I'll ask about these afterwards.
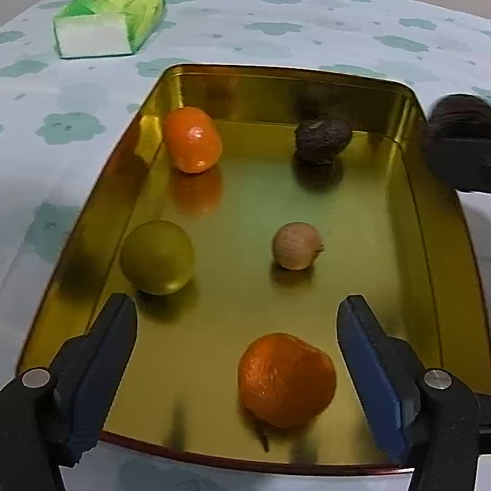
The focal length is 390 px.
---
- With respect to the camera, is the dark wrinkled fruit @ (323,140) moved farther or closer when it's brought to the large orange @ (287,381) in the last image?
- Closer.
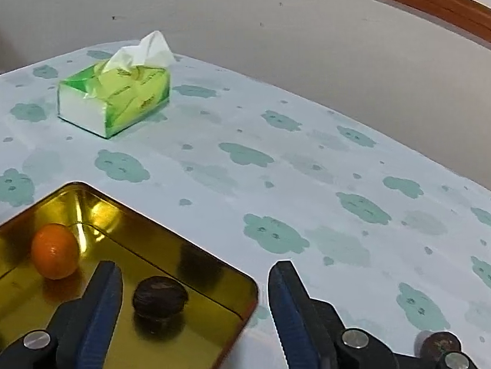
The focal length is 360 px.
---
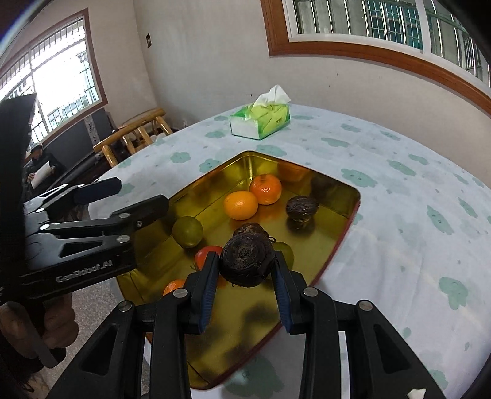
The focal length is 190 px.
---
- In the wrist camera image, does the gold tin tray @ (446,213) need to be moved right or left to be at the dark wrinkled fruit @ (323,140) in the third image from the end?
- Left.
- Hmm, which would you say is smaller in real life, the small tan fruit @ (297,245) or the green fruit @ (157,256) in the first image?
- The small tan fruit.
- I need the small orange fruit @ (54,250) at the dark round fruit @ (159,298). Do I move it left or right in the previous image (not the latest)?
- Right.
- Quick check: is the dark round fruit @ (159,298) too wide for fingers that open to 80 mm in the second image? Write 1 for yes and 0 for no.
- 0
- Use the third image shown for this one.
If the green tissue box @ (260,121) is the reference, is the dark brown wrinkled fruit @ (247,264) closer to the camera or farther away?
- Closer.
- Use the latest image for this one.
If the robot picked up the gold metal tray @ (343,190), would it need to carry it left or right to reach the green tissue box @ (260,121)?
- Left.
